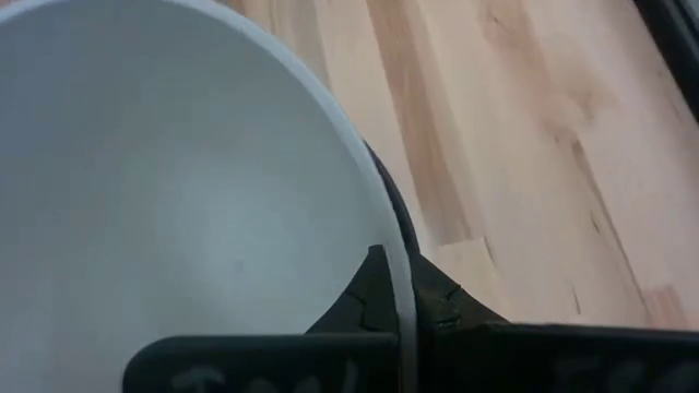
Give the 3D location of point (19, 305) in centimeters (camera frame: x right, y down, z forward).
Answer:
(-12.0, 3.9, 12.8)

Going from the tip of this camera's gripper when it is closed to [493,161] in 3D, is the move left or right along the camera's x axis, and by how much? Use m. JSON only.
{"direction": "right", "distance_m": 0.096}

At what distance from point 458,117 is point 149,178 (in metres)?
0.217

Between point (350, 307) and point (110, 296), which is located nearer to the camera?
point (350, 307)

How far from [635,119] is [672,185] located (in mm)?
56

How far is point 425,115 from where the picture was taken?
27.3 centimetres

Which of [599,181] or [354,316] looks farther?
[599,181]

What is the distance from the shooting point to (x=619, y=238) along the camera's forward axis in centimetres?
24.8

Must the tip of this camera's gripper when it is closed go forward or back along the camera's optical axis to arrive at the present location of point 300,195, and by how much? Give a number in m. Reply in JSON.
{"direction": "forward", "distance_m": 0.020}

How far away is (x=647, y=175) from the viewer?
0.261m

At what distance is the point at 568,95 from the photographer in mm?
279

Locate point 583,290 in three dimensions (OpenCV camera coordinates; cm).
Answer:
(15.8, 6.3, 23.8)

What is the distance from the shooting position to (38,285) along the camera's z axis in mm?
131

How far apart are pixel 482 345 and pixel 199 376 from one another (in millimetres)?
35

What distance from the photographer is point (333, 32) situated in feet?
0.960

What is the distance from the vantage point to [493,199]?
25.5 centimetres

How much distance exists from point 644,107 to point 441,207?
186 millimetres

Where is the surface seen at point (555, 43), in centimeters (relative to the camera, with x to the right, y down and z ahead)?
(17.1, -12.9, 29.3)

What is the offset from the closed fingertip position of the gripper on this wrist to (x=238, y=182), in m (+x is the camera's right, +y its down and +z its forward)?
(-0.054, -0.024, 0.029)

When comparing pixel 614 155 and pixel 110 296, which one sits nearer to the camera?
pixel 110 296

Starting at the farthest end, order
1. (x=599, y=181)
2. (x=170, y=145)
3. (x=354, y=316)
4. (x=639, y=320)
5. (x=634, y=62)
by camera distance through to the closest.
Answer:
1. (x=634, y=62)
2. (x=599, y=181)
3. (x=639, y=320)
4. (x=170, y=145)
5. (x=354, y=316)

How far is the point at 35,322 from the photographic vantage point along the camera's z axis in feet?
0.430

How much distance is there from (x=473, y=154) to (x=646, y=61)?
17.2 centimetres

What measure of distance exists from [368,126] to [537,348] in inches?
9.60

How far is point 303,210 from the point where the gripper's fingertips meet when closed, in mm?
37

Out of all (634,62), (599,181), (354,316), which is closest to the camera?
(354,316)

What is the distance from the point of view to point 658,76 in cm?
28.4
